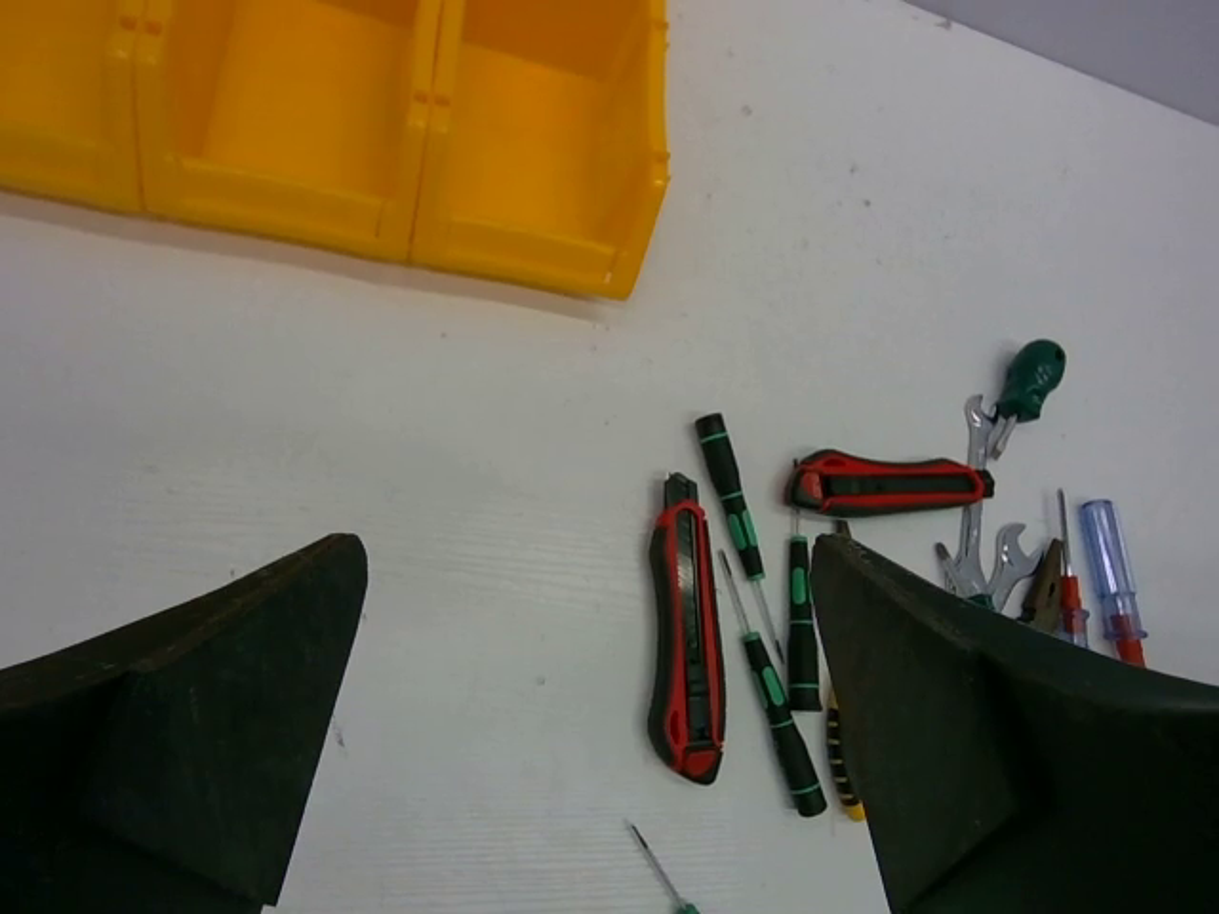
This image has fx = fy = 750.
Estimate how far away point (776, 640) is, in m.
0.41
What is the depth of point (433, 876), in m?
0.33
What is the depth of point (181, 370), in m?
0.35
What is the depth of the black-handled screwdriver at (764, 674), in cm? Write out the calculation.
Physical size ≈ 14.5 cm
Edge pixels: (720, 551), (814, 814)
Size in the image = √((814 - 720)² + (814 - 551)²) = 279 px
Distance = focal length · physical size / size in the image = 750 · 14.5 / 279 = 39.0 cm
